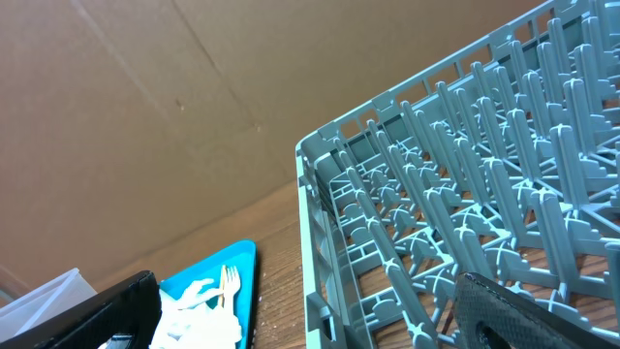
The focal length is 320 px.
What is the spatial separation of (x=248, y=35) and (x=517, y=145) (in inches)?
17.11

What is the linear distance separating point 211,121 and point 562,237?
0.546 metres

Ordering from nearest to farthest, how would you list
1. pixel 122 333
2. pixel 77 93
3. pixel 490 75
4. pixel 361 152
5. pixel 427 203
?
pixel 122 333
pixel 427 203
pixel 490 75
pixel 361 152
pixel 77 93

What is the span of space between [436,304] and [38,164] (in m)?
0.776

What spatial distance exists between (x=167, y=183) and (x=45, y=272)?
1.436 ft

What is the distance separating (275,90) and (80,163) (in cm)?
43.4

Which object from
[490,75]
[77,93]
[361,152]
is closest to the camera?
[490,75]

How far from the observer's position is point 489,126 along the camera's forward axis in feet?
1.129

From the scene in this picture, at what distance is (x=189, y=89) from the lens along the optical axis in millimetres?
573

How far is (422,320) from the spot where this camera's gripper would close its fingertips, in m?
0.177

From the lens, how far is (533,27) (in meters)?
0.450

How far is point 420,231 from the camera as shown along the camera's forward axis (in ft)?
1.075

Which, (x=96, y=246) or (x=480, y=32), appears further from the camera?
(x=96, y=246)

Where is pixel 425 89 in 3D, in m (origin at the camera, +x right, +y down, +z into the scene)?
(0.185, -0.130, 0.487)

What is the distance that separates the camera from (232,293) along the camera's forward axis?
41.5 cm

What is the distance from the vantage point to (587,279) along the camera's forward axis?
21.3 cm

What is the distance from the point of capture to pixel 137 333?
0.083 meters

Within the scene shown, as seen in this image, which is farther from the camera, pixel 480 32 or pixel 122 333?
pixel 480 32

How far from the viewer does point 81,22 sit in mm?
526

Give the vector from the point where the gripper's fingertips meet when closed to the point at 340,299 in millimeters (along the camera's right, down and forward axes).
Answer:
(28, 68, 162)

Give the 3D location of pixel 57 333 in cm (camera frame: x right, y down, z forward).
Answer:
(-4.7, 3.0, 5.9)

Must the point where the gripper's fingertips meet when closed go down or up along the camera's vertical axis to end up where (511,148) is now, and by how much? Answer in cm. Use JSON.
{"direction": "up", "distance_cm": 6.2}

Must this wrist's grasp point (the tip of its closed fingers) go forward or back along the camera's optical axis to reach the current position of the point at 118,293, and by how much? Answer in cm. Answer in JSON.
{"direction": "back", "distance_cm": 1.9}

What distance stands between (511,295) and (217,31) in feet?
1.858

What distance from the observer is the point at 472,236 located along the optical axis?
201mm

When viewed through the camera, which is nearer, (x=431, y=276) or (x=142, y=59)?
(x=431, y=276)

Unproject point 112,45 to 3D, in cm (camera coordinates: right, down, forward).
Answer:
(-33.7, -22.2, 54.1)
